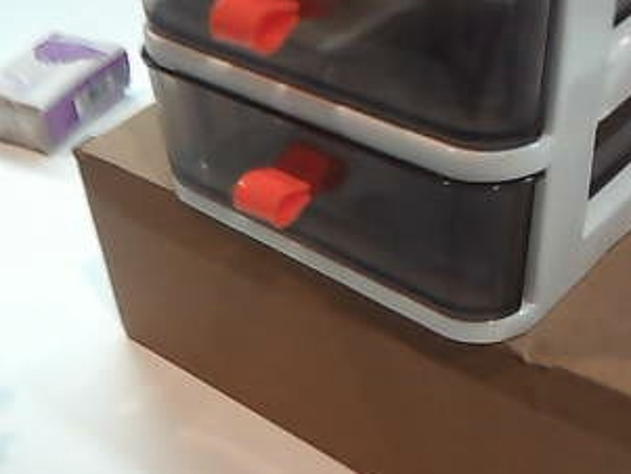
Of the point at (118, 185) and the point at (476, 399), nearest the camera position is the point at (476, 399).
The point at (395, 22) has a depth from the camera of 216 millimeters.
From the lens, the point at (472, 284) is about 238 millimeters away.
